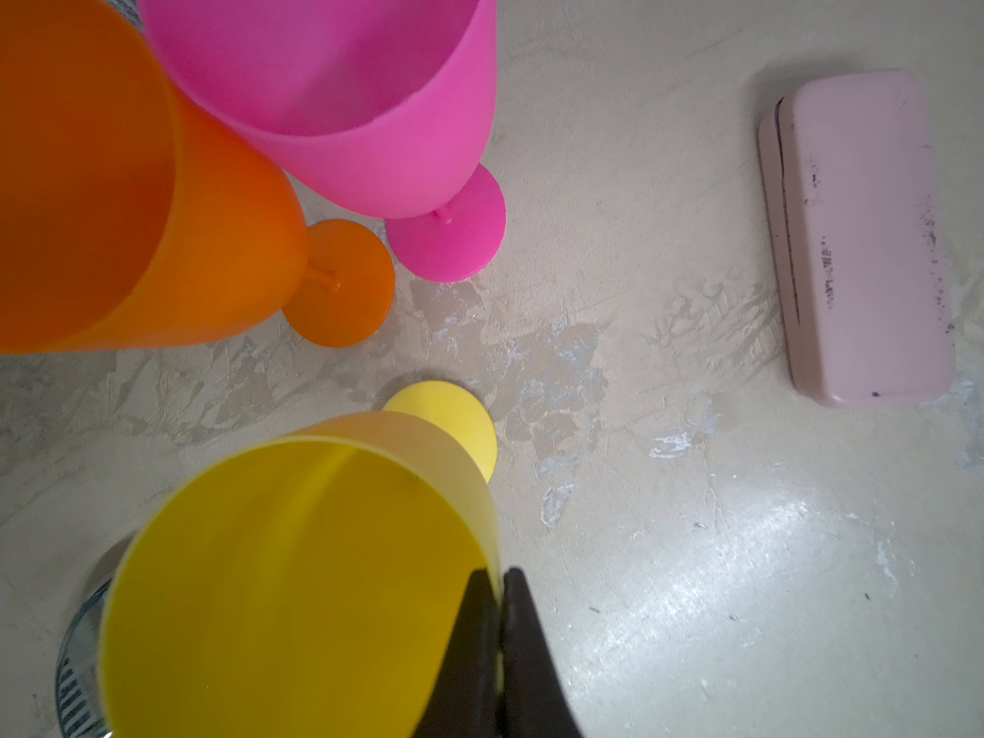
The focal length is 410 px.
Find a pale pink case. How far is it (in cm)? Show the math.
Location: (861, 242)
Edge pixels: (835, 76), (878, 406)
Size in pixels = sqrt((878 - 835)^2 + (406 - 76)^2) = 333 px
Real size ≈ 16.4 cm
Depth = focal length * real size / size in pixels = 410 * 16.4 / 333 = 20.2 cm
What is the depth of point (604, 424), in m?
0.250
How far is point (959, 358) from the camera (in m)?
0.241
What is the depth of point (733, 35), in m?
0.250
